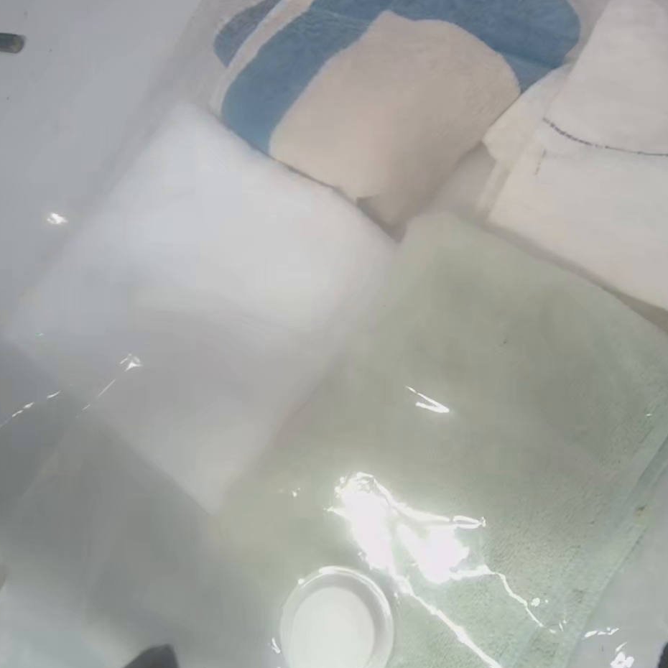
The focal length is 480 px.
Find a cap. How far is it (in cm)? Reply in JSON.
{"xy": [335, 638], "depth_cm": 22.5}
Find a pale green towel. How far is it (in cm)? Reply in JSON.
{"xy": [524, 406], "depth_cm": 23.6}
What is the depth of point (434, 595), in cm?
22.6
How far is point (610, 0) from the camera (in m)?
0.325
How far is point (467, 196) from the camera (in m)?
0.298
